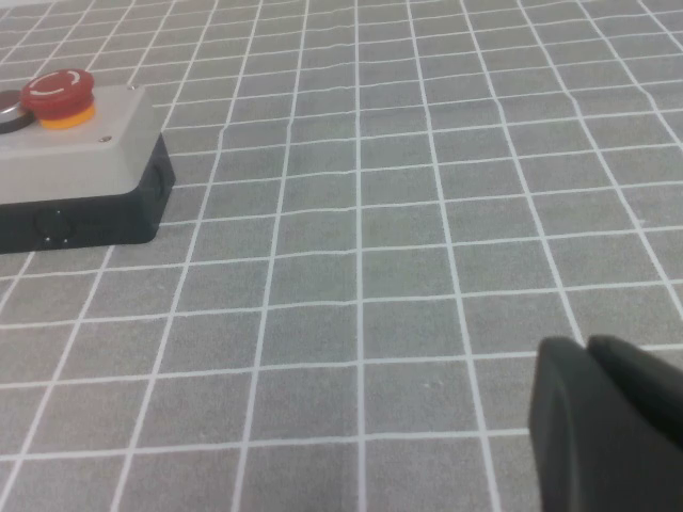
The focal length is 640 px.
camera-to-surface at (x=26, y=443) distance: 11.0 inches
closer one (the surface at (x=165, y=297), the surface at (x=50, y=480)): the surface at (x=50, y=480)
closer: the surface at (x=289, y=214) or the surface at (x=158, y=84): the surface at (x=289, y=214)
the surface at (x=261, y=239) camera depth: 14.4 inches
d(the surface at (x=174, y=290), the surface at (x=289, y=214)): 3.2 inches
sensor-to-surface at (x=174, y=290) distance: 13.5 inches
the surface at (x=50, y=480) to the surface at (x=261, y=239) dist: 6.4 inches
